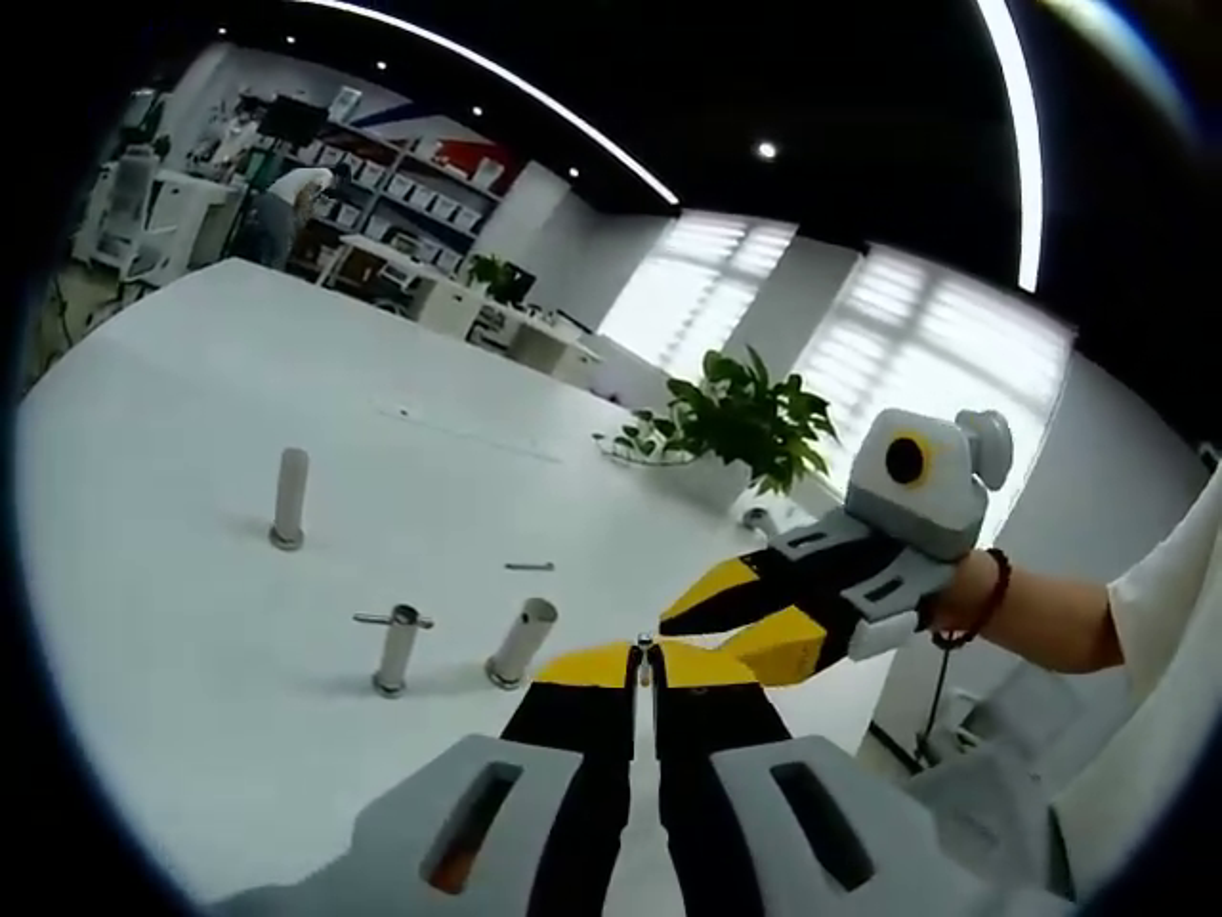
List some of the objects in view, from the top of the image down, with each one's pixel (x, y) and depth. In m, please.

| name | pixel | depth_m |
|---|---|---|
| white shelving unit | [424, 170] | 3.384 |
| green potted plant | [487, 274] | 2.973 |
| white window blind | [690, 295] | 3.638 |
| white desk | [451, 306] | 2.586 |
| green potted plant | [736, 430] | 0.843 |
| metal pin | [403, 623] | 0.145 |
| white metal cylinder | [506, 669] | 0.212 |

